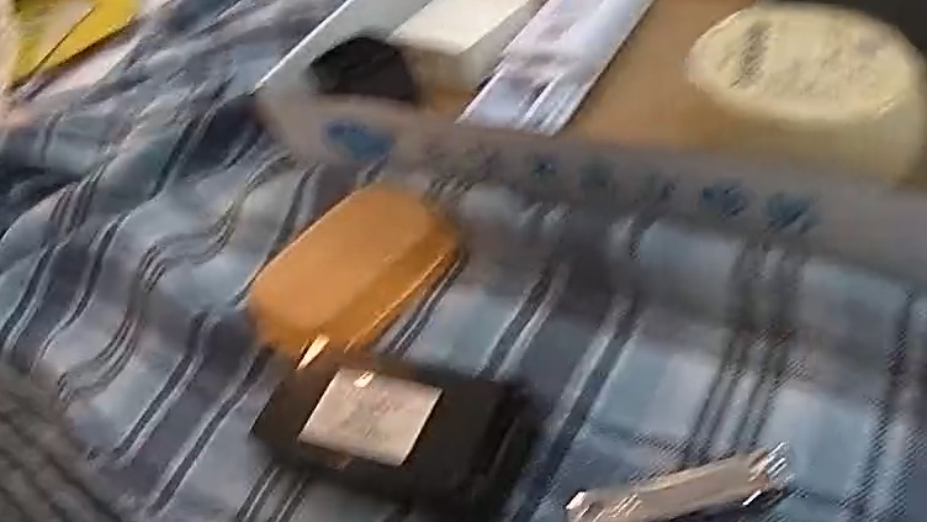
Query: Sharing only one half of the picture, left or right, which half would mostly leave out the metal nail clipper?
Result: left
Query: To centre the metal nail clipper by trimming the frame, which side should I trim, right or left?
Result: left
